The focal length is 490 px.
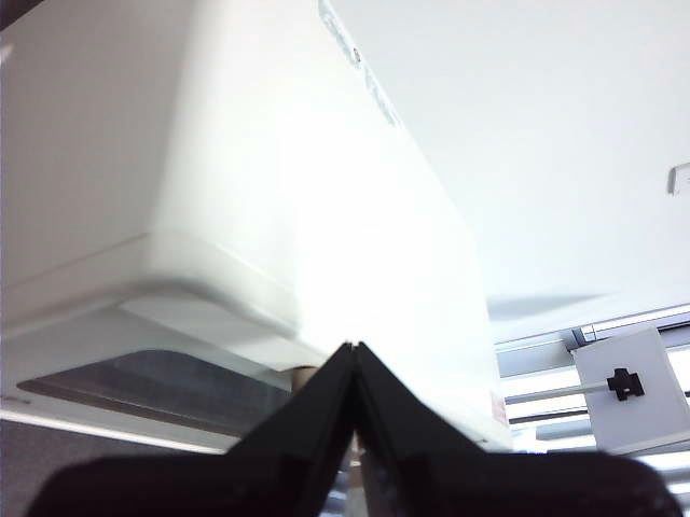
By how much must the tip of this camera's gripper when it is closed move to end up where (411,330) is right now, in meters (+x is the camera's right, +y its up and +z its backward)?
(0.028, -0.006, -0.120)

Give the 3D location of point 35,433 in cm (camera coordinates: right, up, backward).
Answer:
(-17.6, -9.7, -27.2)

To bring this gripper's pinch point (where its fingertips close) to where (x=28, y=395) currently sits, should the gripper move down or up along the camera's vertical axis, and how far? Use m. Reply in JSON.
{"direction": "down", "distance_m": 0.032}

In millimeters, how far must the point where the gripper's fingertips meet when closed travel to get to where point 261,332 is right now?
39

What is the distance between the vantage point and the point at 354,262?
203 millimetres

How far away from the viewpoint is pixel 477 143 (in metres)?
0.69

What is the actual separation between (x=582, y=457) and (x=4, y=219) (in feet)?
0.63

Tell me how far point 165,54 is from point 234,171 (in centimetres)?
5.6

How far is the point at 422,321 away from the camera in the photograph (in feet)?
0.86

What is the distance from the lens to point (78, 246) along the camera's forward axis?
0.461 ft

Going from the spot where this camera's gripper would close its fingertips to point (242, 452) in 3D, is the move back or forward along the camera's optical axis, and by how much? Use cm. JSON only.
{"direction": "back", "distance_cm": 4.4}

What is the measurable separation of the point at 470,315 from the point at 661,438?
0.92m

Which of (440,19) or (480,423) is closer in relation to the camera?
(480,423)

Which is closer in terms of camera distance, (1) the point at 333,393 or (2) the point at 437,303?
(1) the point at 333,393

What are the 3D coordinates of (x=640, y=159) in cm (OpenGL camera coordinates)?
(43.8, 15.2, -75.0)

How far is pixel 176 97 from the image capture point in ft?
0.49

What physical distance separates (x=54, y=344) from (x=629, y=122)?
0.73m

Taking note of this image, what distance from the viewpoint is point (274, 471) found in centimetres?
5.5

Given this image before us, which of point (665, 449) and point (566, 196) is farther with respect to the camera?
point (665, 449)

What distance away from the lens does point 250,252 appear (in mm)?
140

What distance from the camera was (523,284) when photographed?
1.18 m

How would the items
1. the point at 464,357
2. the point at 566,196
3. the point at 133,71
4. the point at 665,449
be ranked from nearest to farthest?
the point at 133,71
the point at 464,357
the point at 566,196
the point at 665,449

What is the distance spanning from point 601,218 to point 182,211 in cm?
92.0

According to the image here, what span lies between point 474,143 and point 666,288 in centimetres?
81.8

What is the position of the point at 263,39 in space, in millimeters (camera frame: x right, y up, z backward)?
(-34, 83, -186)

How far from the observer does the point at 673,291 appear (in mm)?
1224

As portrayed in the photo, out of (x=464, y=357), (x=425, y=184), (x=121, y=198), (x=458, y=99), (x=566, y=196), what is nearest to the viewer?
(x=121, y=198)
